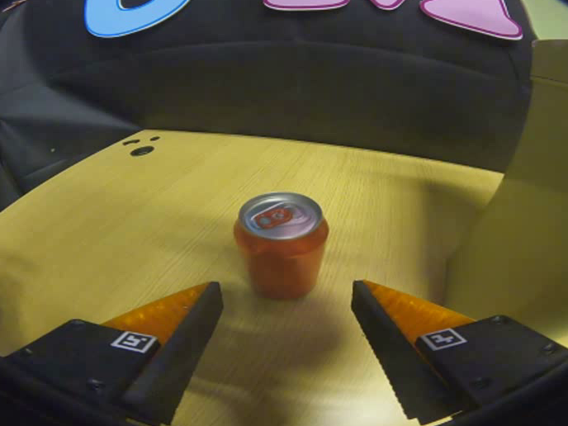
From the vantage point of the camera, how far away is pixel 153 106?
0.483 m

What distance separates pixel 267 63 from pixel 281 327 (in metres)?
0.408

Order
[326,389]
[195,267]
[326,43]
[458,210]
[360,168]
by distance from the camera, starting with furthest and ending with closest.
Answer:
1. [360,168]
2. [458,210]
3. [326,43]
4. [195,267]
5. [326,389]

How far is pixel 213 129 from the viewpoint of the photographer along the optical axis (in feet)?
1.679

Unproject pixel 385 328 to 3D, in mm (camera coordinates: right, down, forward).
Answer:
(45, 58, 92)

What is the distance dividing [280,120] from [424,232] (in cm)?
33.8

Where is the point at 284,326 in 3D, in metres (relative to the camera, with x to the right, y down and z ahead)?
(0.000, 0.105, 0.183)

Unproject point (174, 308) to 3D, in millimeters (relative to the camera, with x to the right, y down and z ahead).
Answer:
(-56, 56, 110)

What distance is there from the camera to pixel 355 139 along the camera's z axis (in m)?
0.447

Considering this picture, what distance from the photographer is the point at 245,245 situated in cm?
16.0

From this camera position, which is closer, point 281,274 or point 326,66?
point 281,274

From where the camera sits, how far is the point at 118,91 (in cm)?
42.7

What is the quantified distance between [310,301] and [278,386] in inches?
3.65

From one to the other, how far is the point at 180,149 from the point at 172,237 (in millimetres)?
271

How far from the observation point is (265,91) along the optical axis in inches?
15.25

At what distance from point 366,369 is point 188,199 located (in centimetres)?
30.6

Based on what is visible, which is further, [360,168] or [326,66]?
[360,168]

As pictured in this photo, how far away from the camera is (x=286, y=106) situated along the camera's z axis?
408 millimetres

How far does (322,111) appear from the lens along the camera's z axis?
1.315 feet

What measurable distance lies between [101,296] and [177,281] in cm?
9.5

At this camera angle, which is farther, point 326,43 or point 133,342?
point 326,43

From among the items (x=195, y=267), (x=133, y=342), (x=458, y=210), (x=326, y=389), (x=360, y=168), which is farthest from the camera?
(x=360, y=168)

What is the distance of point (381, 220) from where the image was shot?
0.294 m
